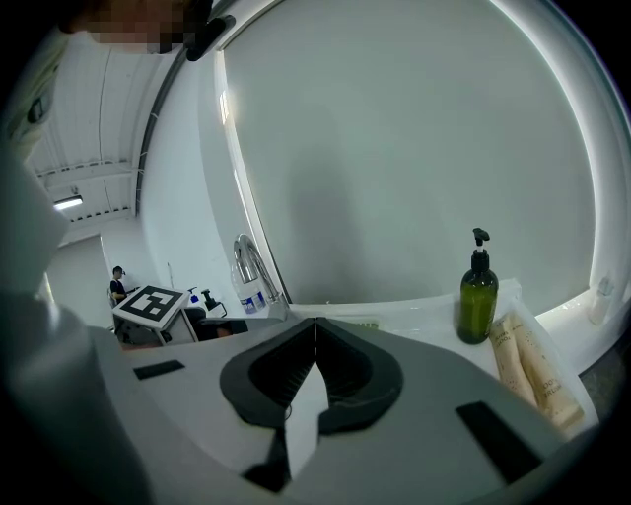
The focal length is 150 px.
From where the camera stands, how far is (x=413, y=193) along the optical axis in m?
0.371

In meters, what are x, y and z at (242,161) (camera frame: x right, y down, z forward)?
(-0.349, -0.414, 0.609)

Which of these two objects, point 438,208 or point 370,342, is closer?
point 370,342

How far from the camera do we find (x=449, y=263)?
37.1 cm

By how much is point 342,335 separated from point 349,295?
51.1cm

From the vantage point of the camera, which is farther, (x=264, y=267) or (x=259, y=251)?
(x=259, y=251)

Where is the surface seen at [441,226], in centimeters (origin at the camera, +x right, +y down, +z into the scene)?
(36.6, -6.5, 35.9)

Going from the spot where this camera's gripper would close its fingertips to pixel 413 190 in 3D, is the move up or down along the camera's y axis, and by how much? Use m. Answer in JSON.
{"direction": "up", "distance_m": 0.219}

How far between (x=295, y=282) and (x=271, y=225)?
0.909ft

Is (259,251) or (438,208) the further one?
(259,251)

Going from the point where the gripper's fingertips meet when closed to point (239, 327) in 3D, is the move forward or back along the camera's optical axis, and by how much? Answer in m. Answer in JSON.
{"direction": "forward", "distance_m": 0.028}

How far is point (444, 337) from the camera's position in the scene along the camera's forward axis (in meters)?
0.193

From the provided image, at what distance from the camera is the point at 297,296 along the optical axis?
0.687m

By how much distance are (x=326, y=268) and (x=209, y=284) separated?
23.26 inches

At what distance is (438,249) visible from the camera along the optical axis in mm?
378

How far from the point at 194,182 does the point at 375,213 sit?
73.7 centimetres

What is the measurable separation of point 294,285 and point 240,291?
34.6 centimetres

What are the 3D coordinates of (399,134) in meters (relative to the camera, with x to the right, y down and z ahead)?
(0.243, -0.330, 0.336)

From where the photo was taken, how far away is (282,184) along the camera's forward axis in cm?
55.3

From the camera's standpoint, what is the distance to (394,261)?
0.449m

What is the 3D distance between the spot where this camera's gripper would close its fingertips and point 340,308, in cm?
24.2

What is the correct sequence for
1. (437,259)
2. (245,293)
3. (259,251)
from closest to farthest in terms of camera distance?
(245,293) < (437,259) < (259,251)

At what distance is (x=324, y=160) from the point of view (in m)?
0.457

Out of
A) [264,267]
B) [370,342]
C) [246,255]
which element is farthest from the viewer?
[264,267]

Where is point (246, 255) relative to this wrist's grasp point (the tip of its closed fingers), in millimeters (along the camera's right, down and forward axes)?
(-93, -42, 100)

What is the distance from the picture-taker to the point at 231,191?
22.63 inches

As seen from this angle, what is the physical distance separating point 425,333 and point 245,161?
33.91 inches
